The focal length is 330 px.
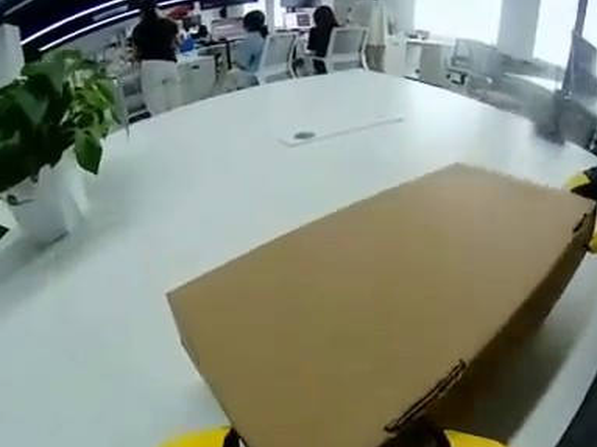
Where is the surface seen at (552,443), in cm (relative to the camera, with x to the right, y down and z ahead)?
(19.2, 16.0, 15.0)

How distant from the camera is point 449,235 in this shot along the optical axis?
17.4cm

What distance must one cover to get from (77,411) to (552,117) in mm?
1250

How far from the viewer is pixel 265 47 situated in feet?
7.979

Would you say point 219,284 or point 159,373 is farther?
point 159,373

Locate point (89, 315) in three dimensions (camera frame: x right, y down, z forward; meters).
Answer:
(-0.241, 0.090, 0.309)

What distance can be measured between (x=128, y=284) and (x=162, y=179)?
0.260 m

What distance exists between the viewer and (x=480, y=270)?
146 mm

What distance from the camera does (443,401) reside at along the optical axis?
98 mm

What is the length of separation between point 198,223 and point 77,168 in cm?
28.4

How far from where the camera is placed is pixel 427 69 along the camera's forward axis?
13.673ft

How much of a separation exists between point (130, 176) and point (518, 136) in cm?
88.0

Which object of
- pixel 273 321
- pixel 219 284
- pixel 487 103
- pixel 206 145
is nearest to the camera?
pixel 273 321

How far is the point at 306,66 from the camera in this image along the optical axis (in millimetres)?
3098

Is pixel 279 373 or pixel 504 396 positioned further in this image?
pixel 504 396

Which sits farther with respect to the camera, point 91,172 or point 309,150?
point 309,150

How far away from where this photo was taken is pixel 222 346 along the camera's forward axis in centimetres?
13.4

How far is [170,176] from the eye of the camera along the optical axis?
559 millimetres

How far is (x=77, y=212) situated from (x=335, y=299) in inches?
20.51

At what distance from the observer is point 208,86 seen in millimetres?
2812

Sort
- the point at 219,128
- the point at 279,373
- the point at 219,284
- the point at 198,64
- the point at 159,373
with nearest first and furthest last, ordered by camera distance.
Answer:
the point at 279,373 → the point at 219,284 → the point at 159,373 → the point at 219,128 → the point at 198,64

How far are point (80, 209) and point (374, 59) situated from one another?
3.541m

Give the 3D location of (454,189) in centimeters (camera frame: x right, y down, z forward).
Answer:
(11.5, -2.9, 22.5)
